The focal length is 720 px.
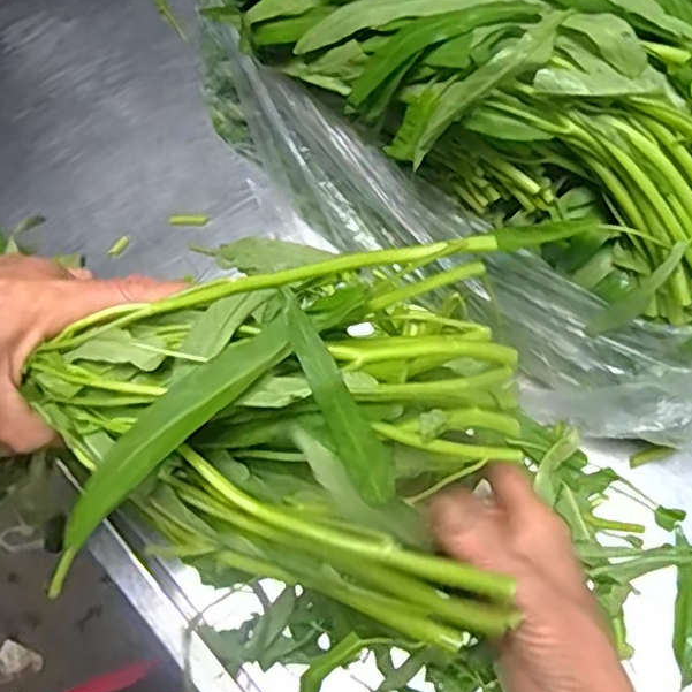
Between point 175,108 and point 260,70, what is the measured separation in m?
0.187

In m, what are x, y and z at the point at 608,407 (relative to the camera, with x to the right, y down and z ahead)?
(0.178, 0.040, 0.480)

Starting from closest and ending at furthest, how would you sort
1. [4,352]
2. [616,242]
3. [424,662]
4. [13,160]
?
[4,352], [616,242], [424,662], [13,160]

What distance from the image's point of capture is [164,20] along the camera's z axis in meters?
0.744

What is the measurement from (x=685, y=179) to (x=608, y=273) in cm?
7.7

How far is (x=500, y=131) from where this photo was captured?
1.274ft

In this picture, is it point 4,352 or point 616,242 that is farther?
point 616,242

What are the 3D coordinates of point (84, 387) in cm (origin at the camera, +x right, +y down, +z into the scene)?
(-10.5, 1.5, 30.4)

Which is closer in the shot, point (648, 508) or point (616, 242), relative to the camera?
point (616, 242)

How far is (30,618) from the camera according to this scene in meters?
1.300

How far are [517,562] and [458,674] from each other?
21.4 cm

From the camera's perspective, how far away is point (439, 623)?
1.091 ft

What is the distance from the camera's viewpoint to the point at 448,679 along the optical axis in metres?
0.505

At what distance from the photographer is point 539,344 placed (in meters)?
0.495

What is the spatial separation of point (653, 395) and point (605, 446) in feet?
0.321

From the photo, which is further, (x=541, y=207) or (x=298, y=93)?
(x=298, y=93)

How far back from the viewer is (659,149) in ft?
1.182

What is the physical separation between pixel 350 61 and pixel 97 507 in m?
0.309

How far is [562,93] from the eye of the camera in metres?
0.353

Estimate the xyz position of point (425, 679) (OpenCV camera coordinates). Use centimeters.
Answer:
(5.6, 22.5, 51.0)

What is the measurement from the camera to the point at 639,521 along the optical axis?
52.4cm

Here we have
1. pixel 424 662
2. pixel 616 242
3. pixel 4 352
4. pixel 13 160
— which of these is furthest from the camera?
pixel 13 160

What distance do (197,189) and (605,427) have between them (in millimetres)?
415
